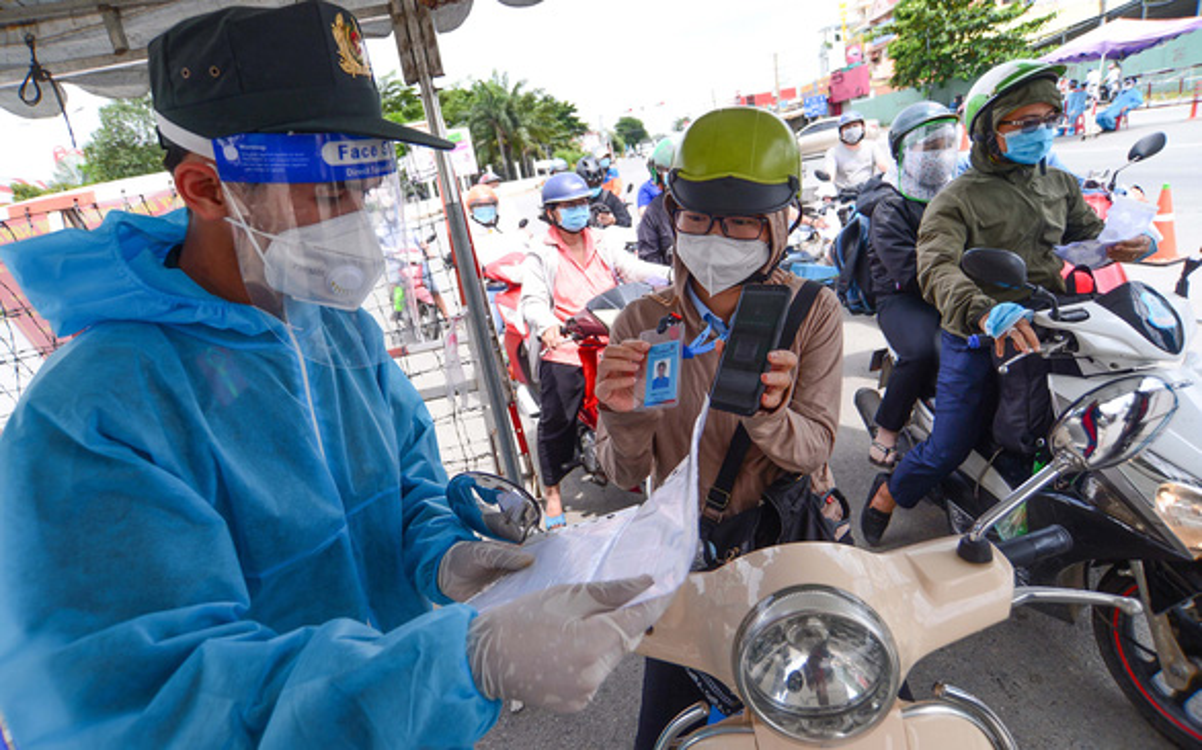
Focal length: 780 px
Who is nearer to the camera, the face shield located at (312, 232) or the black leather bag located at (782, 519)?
The face shield is in front.
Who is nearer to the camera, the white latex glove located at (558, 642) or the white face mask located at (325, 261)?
The white latex glove is in front.
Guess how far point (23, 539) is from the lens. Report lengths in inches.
Roughly 24.0 in from the viewpoint.
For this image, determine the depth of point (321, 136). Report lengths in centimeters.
Maybe 81.5 cm.
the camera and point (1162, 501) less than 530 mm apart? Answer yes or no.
no
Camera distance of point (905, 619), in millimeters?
That's 821 mm.
